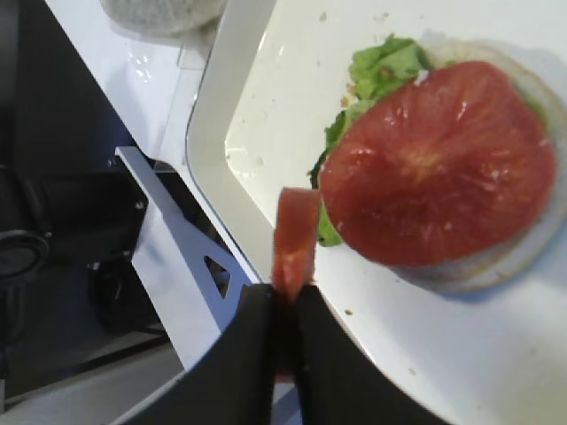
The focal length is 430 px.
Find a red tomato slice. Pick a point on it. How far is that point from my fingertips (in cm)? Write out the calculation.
Where the fingertips would meet: at (285, 318), depth: about 11.9 cm
Red tomato slice: at (444, 173), depth: about 14.8 cm
Forward = object depth - fingertip depth = 14.8 - 11.9 = 2.9 cm
Right of the fingertips: about 5.4 cm
Down from the fingertips: about -4.2 cm
Total distance = sqrt(forward^2 + right^2 + down^2) = sqrt(2.9^2 + 5.4^2 + (-4.2)^2) = 7.4 cm
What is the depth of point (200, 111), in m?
0.27
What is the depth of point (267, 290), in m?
0.11
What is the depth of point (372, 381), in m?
0.07
